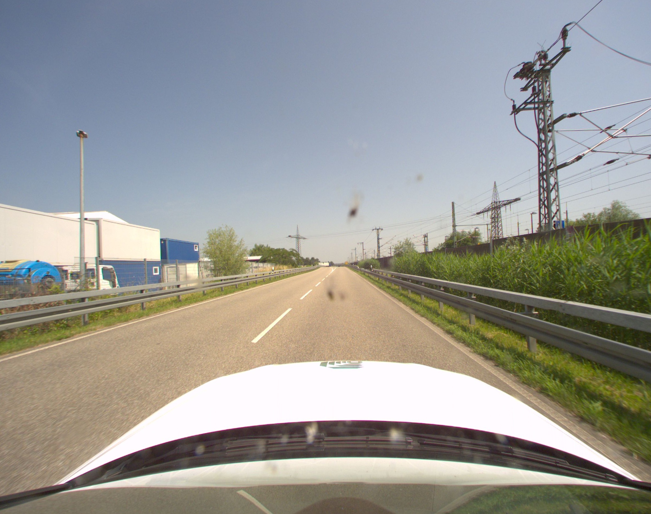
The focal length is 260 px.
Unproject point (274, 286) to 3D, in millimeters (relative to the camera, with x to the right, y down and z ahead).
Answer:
(-3433, 2005, 17798)

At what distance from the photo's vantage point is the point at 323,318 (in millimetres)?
7205

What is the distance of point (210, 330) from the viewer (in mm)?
6110

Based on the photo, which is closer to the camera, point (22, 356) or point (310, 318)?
point (22, 356)

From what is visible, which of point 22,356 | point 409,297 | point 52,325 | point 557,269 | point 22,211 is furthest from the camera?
point 22,211

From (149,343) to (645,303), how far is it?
8430 mm

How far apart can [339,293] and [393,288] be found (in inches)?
152

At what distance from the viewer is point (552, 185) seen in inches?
452

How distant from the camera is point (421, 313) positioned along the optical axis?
727 cm

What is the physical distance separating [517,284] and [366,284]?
1216 centimetres

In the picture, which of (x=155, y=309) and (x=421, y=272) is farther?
(x=421, y=272)

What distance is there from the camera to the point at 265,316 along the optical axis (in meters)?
7.69

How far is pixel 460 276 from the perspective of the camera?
35.0ft

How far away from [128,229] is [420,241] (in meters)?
59.5

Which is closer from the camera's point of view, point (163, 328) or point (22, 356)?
point (22, 356)

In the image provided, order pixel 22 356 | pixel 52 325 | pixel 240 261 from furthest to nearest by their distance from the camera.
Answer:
pixel 240 261 → pixel 52 325 → pixel 22 356

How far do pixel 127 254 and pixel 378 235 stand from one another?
180 feet

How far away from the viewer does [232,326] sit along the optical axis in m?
6.57

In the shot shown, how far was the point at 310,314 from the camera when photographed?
780cm

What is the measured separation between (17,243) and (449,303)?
63.9 ft

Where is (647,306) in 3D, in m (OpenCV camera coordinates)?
(4.82, 0.73, 3.64)

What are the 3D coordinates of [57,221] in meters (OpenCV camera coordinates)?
(-14.94, -1.94, 15.35)

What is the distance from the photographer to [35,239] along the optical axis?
14215mm
